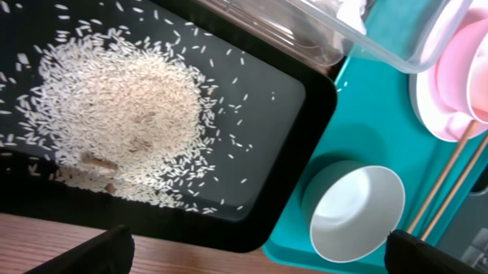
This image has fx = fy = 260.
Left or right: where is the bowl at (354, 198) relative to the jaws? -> right
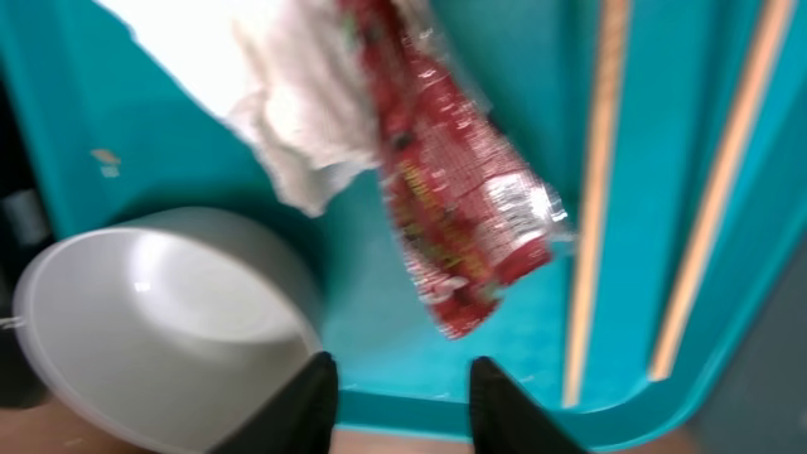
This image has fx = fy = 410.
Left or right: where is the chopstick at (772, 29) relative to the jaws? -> right
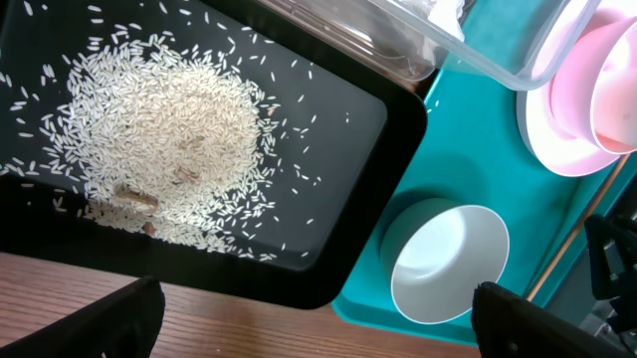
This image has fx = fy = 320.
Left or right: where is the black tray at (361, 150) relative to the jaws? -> right
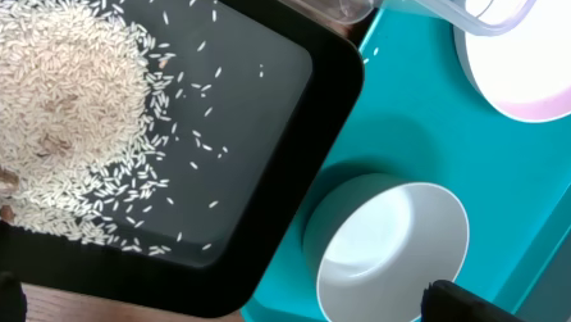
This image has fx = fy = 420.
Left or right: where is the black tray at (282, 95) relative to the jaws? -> right
